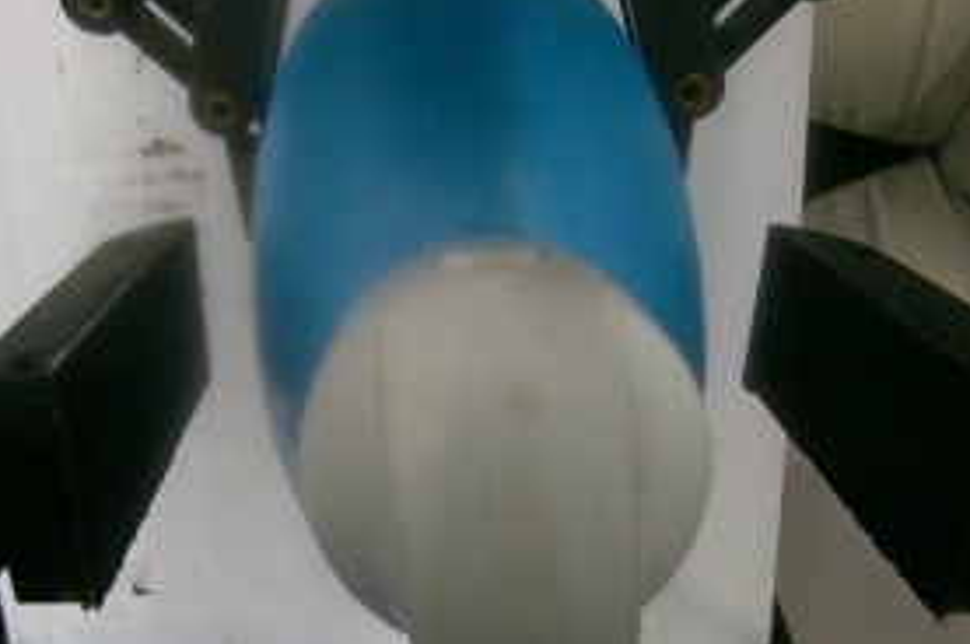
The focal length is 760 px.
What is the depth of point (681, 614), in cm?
30.6
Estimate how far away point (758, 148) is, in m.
0.278
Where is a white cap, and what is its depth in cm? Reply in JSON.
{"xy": [509, 456], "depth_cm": 4.9}
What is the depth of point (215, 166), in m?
0.284
